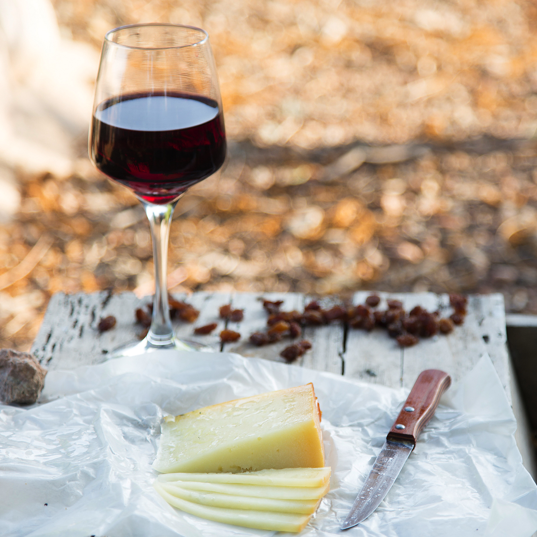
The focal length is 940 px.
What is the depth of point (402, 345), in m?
0.673
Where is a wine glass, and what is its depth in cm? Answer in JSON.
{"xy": [156, 136], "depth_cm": 57.2}
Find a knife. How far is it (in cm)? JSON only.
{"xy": [399, 442], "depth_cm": 54.9}
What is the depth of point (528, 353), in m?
0.727
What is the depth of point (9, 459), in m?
0.528
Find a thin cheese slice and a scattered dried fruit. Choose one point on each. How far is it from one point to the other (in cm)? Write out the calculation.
Thin cheese slice: at (259, 477), depth ≈ 51.1 cm
Scattered dried fruit: at (295, 350), depth ≈ 65.8 cm
Offset in the image plane ≈ 6.1 cm
Depth offset = 65.8 - 51.1 = 14.7 cm
Total distance = √(offset in the image plane² + depth offset²) = √(6.1² + 14.7²) = 15.9 cm
